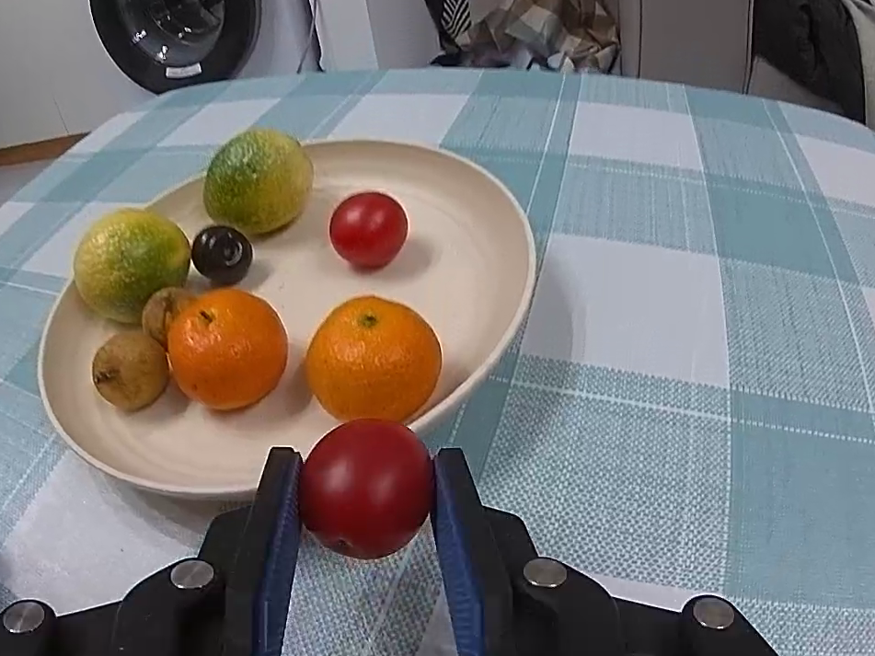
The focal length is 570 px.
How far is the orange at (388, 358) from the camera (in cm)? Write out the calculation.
True size ≈ 3.7 cm
Edge pixels: (306, 357), (441, 360)
Apparent size = sqrt((441 - 306)^2 + (360 - 357)^2) = 135 px
Depth = focal length * true size / apparent size = 570 * 3.7 / 135 = 15.6 cm
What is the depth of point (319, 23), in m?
0.996
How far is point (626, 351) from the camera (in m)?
0.171
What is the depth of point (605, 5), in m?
1.118
